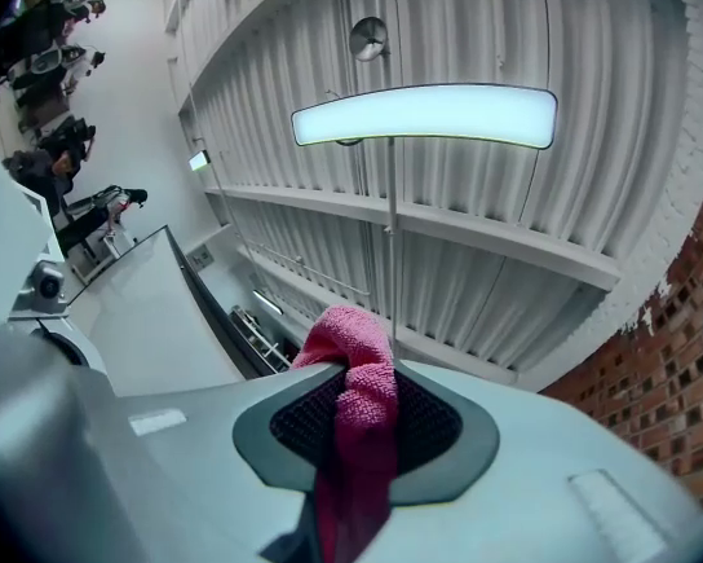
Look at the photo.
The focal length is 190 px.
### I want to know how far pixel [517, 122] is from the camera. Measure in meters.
0.360

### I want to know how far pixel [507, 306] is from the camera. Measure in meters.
1.224

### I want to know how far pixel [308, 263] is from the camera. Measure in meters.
2.786

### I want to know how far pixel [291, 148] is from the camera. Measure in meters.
1.558

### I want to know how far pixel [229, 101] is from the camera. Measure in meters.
1.612

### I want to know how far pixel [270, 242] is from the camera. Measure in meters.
3.180

